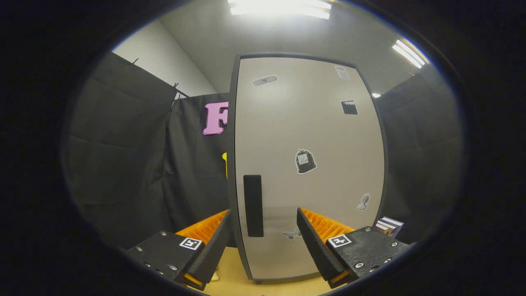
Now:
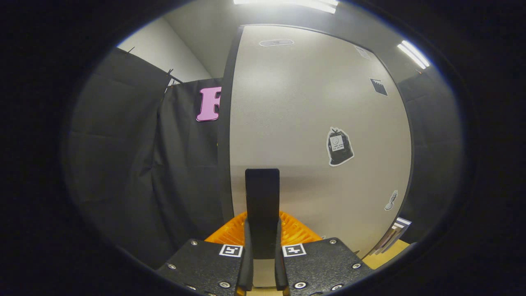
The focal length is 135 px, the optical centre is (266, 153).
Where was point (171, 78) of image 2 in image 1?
[177, 92]
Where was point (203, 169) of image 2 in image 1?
[210, 179]
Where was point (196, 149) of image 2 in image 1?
[203, 160]
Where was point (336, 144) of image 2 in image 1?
[302, 160]
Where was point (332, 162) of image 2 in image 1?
[299, 171]
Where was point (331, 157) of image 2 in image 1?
[298, 168]
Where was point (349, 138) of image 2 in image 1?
[312, 155]
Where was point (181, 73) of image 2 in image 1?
[186, 86]
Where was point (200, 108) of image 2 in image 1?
[206, 123]
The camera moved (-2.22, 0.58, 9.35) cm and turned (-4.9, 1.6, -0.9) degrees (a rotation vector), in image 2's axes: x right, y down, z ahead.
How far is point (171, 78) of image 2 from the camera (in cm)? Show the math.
Match in image 1: (177, 92)
Lens distortion: too large to triangulate
Estimated depth ≈ 80.3 cm
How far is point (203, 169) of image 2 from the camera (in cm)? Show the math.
Match in image 1: (210, 179)
Lens distortion: too large to triangulate
Estimated depth ≈ 76.6 cm
